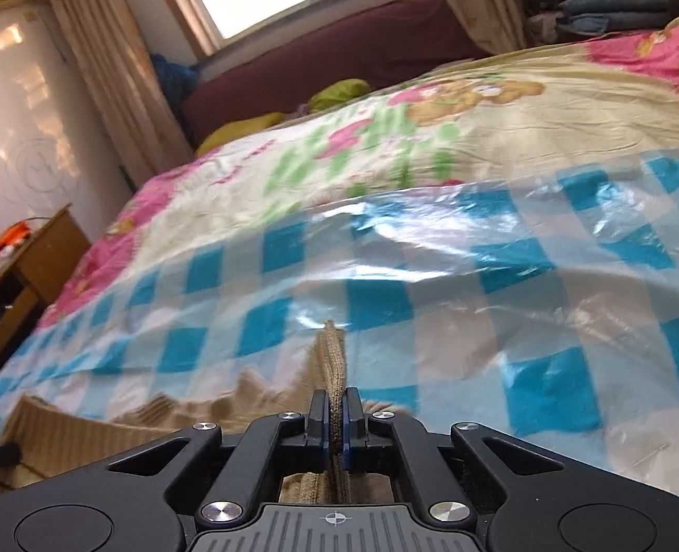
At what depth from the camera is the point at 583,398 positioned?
0.571 feet

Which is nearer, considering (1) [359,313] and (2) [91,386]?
(1) [359,313]

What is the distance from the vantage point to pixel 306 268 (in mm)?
381

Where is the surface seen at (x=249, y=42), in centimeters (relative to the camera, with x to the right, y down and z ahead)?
(-49.5, -131.9, 185.7)

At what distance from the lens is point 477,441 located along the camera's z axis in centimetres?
7.5

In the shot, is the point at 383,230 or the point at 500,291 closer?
the point at 500,291

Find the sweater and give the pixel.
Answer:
[127,429]

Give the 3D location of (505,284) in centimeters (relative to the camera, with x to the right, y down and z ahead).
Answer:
(11.2, 0.4, 24.7)

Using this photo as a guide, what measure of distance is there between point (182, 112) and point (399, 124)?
6.090 ft

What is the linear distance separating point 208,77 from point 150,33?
517mm

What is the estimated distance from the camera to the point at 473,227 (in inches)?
12.52

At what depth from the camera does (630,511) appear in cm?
4.4

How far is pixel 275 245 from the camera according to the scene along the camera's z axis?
424 millimetres

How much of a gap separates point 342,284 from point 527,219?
0.570ft

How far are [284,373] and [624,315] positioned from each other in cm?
24.2

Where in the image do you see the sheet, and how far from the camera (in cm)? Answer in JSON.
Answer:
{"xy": [544, 309], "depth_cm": 22.3}

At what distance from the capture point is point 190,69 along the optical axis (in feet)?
6.389

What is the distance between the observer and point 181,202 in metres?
0.810

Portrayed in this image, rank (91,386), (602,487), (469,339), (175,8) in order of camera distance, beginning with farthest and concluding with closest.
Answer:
(175,8) → (91,386) → (469,339) → (602,487)
